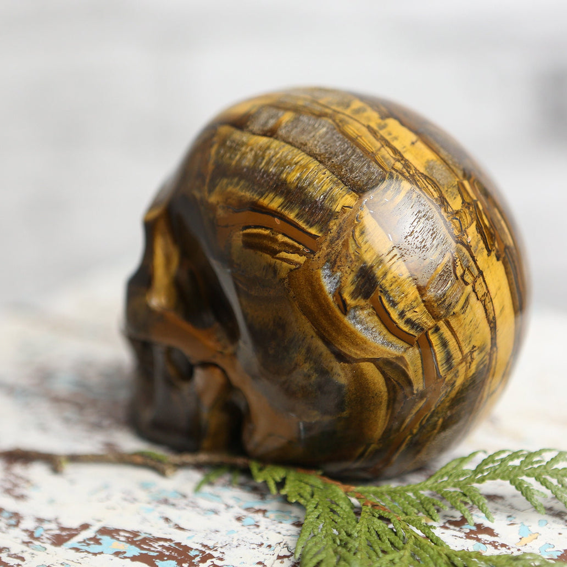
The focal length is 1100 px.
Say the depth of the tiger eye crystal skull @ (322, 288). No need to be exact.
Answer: 18 centimetres
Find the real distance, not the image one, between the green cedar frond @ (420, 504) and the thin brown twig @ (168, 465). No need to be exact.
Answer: 5 centimetres
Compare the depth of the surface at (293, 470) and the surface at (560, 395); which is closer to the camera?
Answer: the surface at (293, 470)
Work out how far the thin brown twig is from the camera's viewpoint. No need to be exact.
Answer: 20 centimetres
